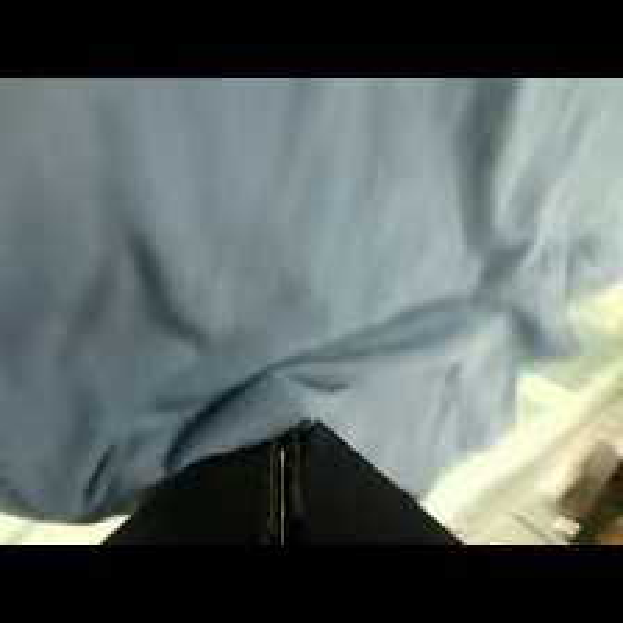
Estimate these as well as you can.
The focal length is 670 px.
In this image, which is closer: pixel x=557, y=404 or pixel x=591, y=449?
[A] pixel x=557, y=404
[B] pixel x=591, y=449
A

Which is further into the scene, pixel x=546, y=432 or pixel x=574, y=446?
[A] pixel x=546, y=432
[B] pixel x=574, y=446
B

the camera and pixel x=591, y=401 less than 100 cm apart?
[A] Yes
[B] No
A

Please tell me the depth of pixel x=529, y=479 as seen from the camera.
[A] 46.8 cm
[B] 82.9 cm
A

